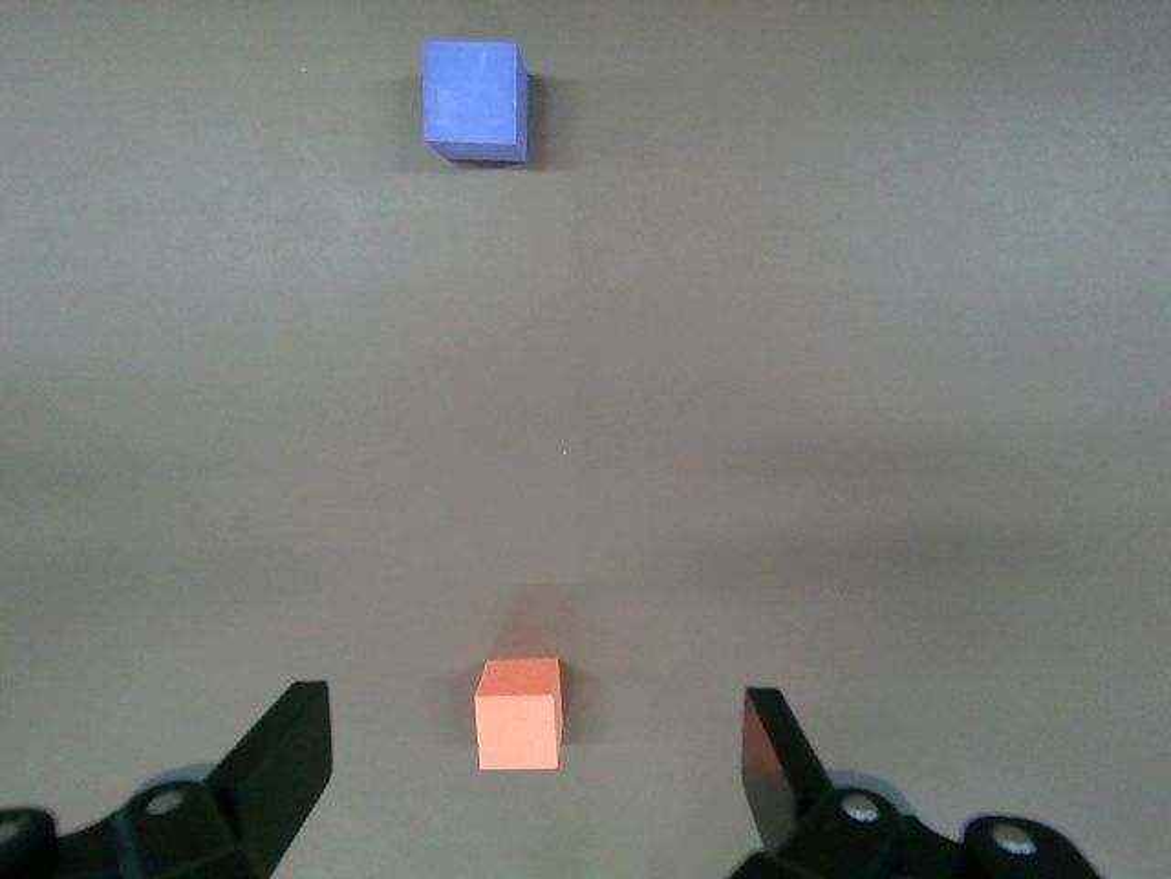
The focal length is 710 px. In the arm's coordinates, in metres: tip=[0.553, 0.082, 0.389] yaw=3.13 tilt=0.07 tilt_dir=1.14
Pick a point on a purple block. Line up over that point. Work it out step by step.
Purple block: at (476, 103)
Where the gripper would land: (584, 429)
Gap right in the image ≈ -0.065 m
Gap up in the image ≈ 0.222 m
Image right, in the arm's axes = (cos(yaw), sin(yaw)) = (cos(3.13), sin(3.13)) = (-1.000, 0.012)
Image up, in the arm's axes = (-sin(yaw), cos(yaw)) = (-0.012, -1.000)
Move = gap right × image right + gap up × image up = -0.065 × (-1.000, 0.012) + 0.222 × (-0.012, -1.000) = (0.062, -0.223) m
New position = tip + move = (0.553, 0.082) + (0.062, -0.223) = (0.615, -0.141) m
Length of the move = √(0.062² + (-0.223)²) = 0.231 m
Lined up before the move (within 0.02 m)? 0.231 ≥ 0.02, so no
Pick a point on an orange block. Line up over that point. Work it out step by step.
Orange block: at (518, 716)
Where the gripper would land: (584, 429)
Gap right in the image ≈ -0.053 m
Gap up in the image ≈ -0.215 m
Image right, in the arm's axes = (cos(yaw), sin(yaw)) = (cos(3.13), sin(3.13)) = (-1.000, 0.012)
Image up, in the arm's axes = (-sin(yaw), cos(yaw)) = (-0.012, -1.000)
Move = gap right × image right + gap up × image up = -0.053 × (-1.000, 0.012) + (-0.215) × (-0.012, -1.000) = (0.056, 0.214) m
New position = tip + move = (0.553, 0.082) + (0.056, 0.214) = (0.609, 0.296) m
Length of the move = √(0.056² + 0.214²) = 0.221 m
Lined up before the move (within 0.02 m)? 0.221 ≥ 0.02, so no
